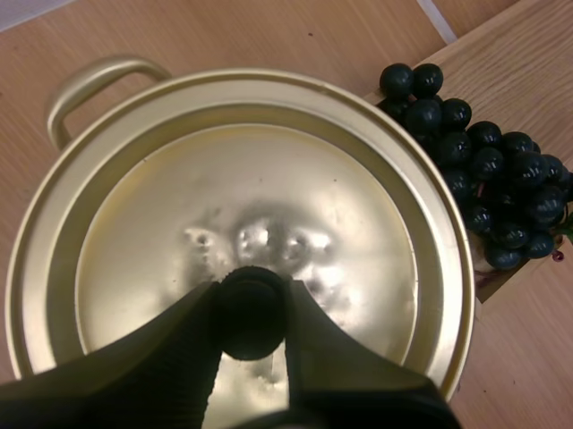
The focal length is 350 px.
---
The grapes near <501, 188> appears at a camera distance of 8.5 in.
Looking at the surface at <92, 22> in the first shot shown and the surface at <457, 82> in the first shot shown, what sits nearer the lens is the surface at <92, 22> in the first shot shown.
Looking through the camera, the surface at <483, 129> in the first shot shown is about 8.5 in away.
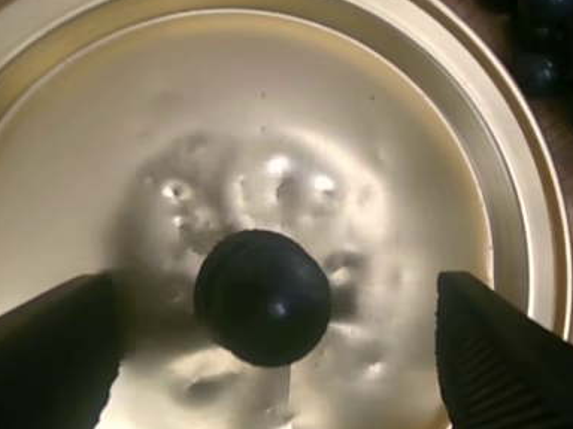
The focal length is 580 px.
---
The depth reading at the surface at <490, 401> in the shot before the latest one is 9.5 in.
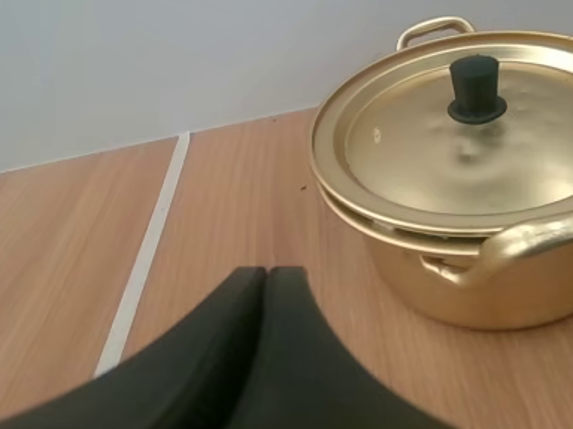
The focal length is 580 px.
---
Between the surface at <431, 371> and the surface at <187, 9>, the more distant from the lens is the surface at <187, 9>.
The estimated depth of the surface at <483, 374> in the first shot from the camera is 9.6 in.
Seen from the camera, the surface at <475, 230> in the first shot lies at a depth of 8.6 in.
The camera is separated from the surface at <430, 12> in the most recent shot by 17.3 in.
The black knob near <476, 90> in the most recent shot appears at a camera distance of 10.0 in.
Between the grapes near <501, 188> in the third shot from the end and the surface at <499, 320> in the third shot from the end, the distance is 4.0 in.
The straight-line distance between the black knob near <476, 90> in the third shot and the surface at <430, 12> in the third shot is 8.4 in.
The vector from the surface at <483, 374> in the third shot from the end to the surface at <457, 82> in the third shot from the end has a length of 8.4 in.
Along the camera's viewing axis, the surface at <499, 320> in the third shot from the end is 9.9 in out.
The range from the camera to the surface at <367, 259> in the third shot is 12.9 in.
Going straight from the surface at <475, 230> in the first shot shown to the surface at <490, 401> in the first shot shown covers 5.0 in.
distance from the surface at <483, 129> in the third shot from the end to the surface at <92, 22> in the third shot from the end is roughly 9.9 in
